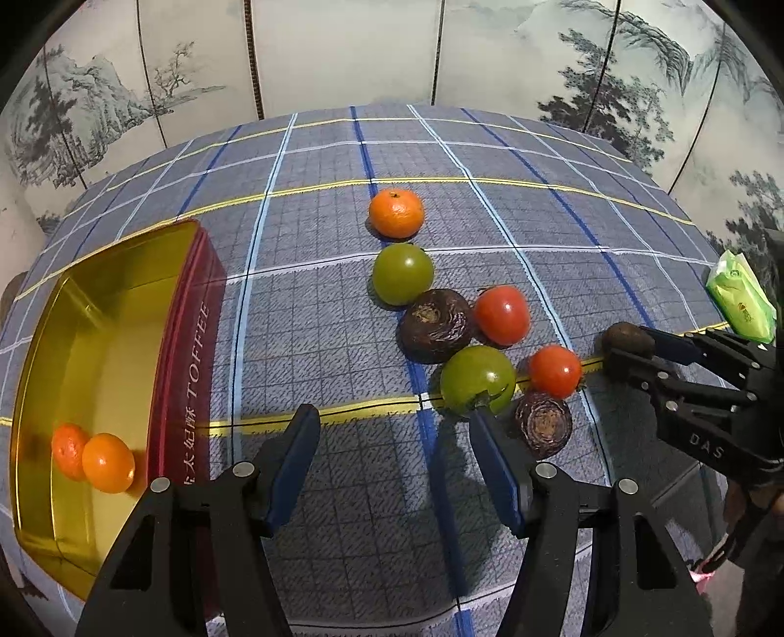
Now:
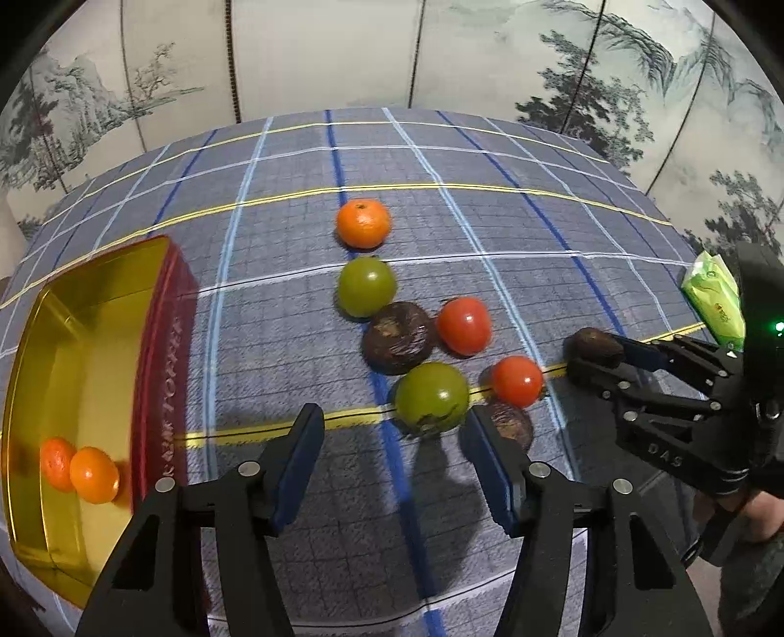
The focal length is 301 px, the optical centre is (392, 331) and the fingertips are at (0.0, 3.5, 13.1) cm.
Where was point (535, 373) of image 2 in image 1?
[574, 363]
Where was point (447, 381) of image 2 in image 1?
[495, 364]
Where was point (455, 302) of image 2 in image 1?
[492, 290]
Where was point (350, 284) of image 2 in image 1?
[386, 270]
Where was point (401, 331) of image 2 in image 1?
[439, 318]
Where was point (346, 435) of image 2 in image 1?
[381, 425]
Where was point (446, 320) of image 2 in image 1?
[484, 308]
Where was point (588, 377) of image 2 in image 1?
[625, 368]
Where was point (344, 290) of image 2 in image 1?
[379, 277]
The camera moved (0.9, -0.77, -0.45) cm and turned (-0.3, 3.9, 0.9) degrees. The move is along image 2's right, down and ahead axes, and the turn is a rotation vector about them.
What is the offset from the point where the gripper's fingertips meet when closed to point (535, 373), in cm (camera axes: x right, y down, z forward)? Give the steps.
Match in image 1: (574, 363)
Lens distortion: noticeable, but triangulation still works here
Without the rotation = (574, 363) rotated by (0.3, -3.9, -0.9) degrees = (547, 358)
Parallax in y = 358 - 373 = -15 px
Pixels from centre = 358 - 331 = 27 px
Depth = (focal length × move down - pixels from centre × move ahead) / parallax = (301 × (-0.77) - 27 × (-0.45)) / (-15) = (-231.77 - (-12.15)) / (-15) = -219.62 / (-15) = 14.6 cm
Right of the camera ≈ 7.5 cm
Down from the camera ≈ 2.2 cm
From the fingertips = (right, down, depth) - fingertips = (7.5, 2.2, 14.6) - (0.0, 3.5, 13.1) = (7.5, -1.3, 1.5) cm
Is that point where the fingertips would close? no
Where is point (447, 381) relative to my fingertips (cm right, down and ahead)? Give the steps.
Match in image 1: (495, 364)
Lens distortion: too large to triangulate
Depth by eye ≈ 13.5 cm
Right of the camera = (x - centre x) × depth / focal length = (447 - 392) × 13.5 / 301 = 2.5 cm
Down from the camera = (y - centre y) × depth / focal length = (381 - 331) × 13.5 / 301 = 2.2 cm
From the fingertips = (right, down, depth) - fingertips = (2.5, 2.2, 13.5) - (0.0, 3.5, 13.1) = (2.5, -1.3, 0.4) cm
Is that point where the fingertips would close? maybe
